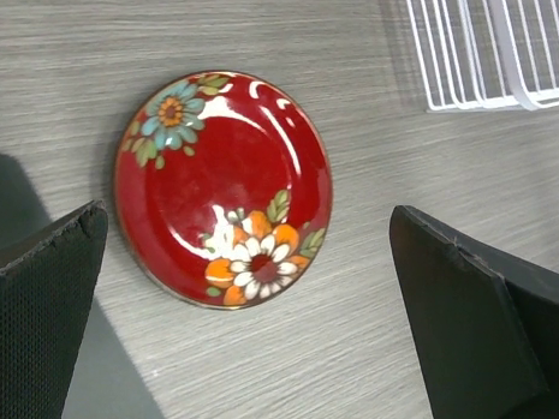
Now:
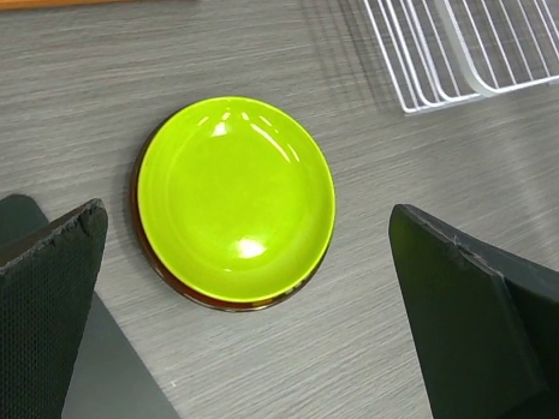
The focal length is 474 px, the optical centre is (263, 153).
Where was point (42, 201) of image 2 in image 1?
[28, 163]
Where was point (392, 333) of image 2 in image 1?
[381, 333]
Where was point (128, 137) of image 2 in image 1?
[129, 100]
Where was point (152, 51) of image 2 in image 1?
[164, 4]
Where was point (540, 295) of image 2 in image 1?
on the gripper
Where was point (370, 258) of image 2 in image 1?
[369, 255]
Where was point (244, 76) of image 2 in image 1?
[262, 45]
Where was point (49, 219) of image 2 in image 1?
[34, 185]
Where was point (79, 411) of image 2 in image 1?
hidden
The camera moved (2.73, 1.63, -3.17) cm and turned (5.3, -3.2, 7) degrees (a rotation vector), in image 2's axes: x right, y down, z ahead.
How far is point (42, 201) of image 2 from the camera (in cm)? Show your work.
Match in image 1: (28, 163)
Lens distortion: small
Corrected for the turn = (28, 163) rotated by (-5.3, 3.2, -7) degrees = (64, 233)
Disparity in y = 233 − 201 = 32 px
Pixels from centre = 233 − 153 = 80 px
Depth = (focal length × move down − pixels from centre × move ahead) ÷ disparity = (474 × 1.63 − 80 × (-3.17)) ÷ 32 = (772.62 − (-253.6)) ÷ 32 = 1026.22 ÷ 32 = 32.1 cm
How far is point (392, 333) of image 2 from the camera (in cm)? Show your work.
Match in image 1: (381, 333)
Lens distortion: small
Corrected for the turn = (381, 333) rotated by (-5.3, 3.2, -7) degrees = (440, 370)
Disparity in x = 440 − 392 = 48 px
Pixels from centre = 440 − 263 = 177 px
Depth = (focal length × move right − pixels from centre × move ahead) ÷ disparity = (474 × 2.73 − 177 × (-3.17)) ÷ 48 = (1294.02 − (-561.09)) ÷ 48 = 1855.11 ÷ 48 = 38.6 cm
